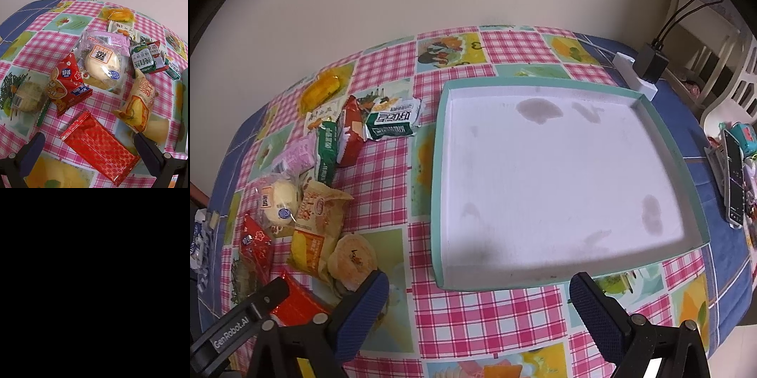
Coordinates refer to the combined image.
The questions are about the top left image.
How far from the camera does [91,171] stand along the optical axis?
0.129 meters

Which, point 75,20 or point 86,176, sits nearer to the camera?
point 86,176

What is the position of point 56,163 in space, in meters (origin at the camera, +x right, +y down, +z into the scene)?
(-0.057, 0.107, 0.128)

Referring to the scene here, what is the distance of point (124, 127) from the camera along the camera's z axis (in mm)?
163

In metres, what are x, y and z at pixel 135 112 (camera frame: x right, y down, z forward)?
(0.057, 0.024, 0.134)

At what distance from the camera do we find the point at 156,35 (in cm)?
27.9

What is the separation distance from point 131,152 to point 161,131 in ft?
0.199

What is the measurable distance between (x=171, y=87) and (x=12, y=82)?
1.188ft

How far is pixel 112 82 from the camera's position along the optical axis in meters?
0.170

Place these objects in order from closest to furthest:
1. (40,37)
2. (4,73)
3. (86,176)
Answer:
1. (86,176)
2. (4,73)
3. (40,37)

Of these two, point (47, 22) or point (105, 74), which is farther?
point (47, 22)

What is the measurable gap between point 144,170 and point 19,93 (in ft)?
0.834

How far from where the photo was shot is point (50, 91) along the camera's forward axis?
0.439 ft

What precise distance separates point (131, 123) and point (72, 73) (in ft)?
0.354

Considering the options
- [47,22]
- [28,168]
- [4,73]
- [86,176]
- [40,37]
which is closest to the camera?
[28,168]

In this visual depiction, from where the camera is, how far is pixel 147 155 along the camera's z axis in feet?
0.233

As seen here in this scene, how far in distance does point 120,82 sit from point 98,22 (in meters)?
0.211

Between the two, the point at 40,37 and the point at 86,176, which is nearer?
the point at 86,176

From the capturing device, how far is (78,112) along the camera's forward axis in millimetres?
163

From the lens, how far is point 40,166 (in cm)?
12.1

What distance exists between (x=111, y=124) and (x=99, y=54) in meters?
0.111

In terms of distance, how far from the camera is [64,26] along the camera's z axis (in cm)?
24.2

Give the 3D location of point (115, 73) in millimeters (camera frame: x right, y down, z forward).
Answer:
(34, -32, 162)
